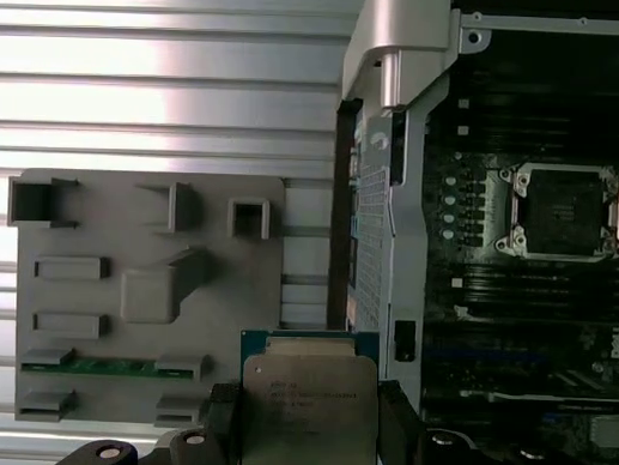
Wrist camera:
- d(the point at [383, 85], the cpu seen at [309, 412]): 15.7 cm
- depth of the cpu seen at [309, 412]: 15.1 cm
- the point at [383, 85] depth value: 23.4 cm
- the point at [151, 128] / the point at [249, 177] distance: 9.2 cm
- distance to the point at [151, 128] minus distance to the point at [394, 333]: 15.6 cm
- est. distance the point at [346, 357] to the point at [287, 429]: 2.9 cm
